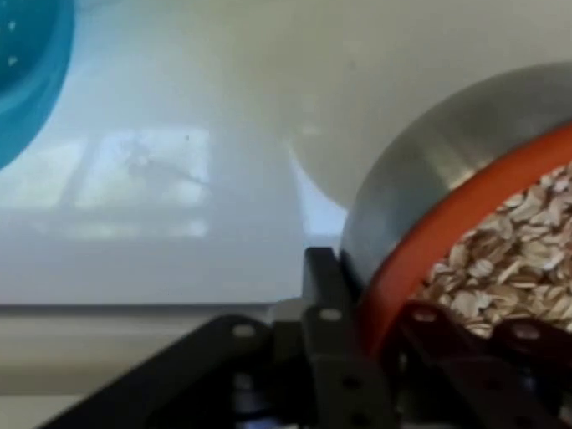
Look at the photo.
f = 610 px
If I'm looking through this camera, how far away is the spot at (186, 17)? 0.198 meters
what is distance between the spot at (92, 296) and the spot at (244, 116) 0.099 meters
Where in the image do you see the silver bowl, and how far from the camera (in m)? (444, 146), 0.138 meters
